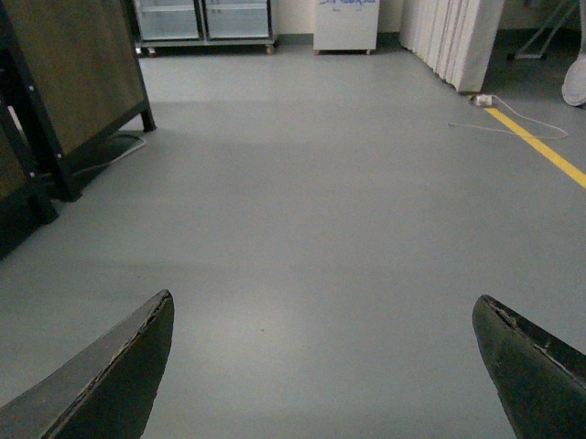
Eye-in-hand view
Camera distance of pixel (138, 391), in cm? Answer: Approximately 8.0 centimetres
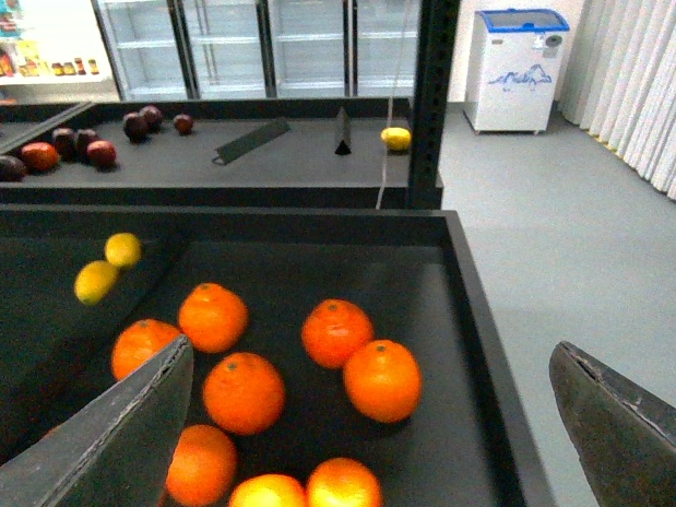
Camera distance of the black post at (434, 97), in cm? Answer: Approximately 80.4 centimetres
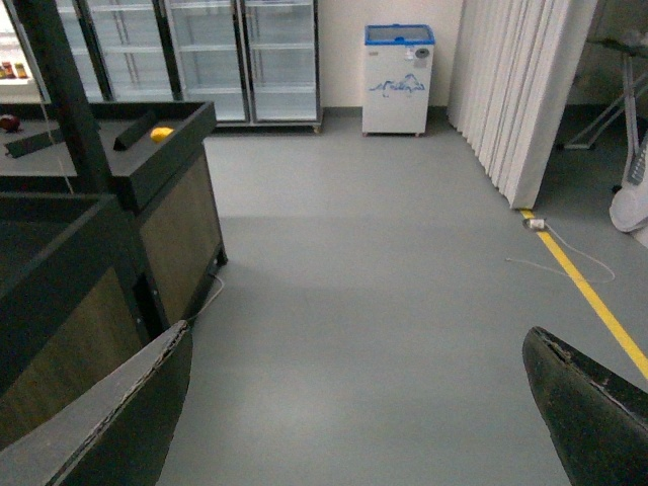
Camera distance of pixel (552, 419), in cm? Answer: Approximately 8.8 centimetres
